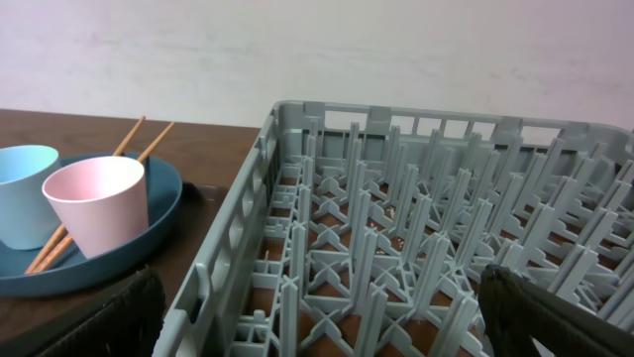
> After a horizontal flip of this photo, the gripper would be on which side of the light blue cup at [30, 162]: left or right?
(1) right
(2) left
2
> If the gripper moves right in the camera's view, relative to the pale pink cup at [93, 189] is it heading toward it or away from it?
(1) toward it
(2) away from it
2
